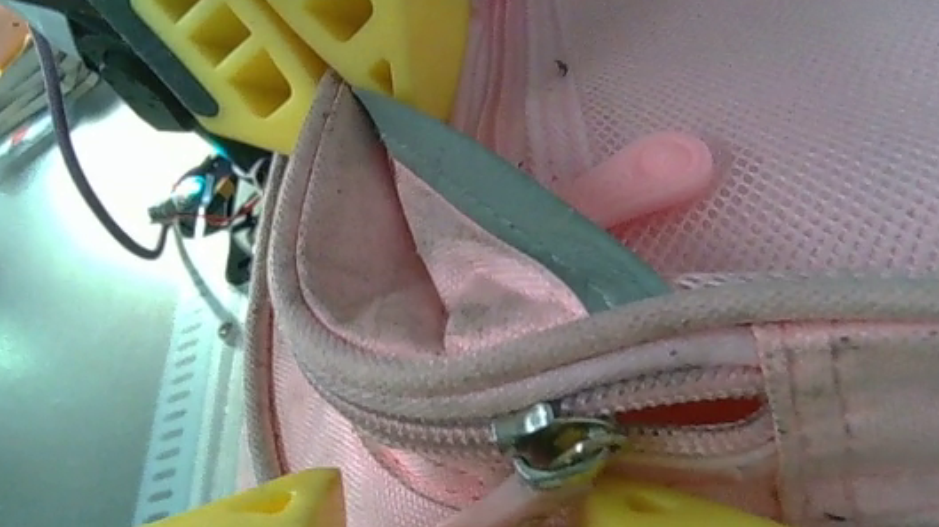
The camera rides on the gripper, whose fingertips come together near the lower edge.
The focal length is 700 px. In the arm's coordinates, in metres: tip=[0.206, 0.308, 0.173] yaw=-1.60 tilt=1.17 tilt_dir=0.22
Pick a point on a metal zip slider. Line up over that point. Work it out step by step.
Metal zip slider: at (556, 446)
Spot straight below the gripper: (459, 503)
Gap right in the picture ~ 0.021 m
Gap up in the picture ~ 0.000 m
Picture right, in the arm's axes = (cos(yaw), sin(yaw)) = (cos(-1.60), sin(-1.60)) = (-0.029, -1.000)
Picture up, in the arm's axes = (-sin(yaw), cos(yaw)) = (1.000, -0.029)
Move = gap right * picture right + gap up * picture up = 0.021 * (-0.029, -1.000) + 0.000 * (1.000, -0.029) = (-0.001, -0.021) m
Goal = tip + move = (0.206, 0.308) + (-0.001, -0.021) = (0.205, 0.287) m
Length of the move = sqrt((-0.001)**2 + (-0.021)**2) = 0.021 m
Lined up before the move (within 0.02 m)? 0.021 >= 0.02, so no
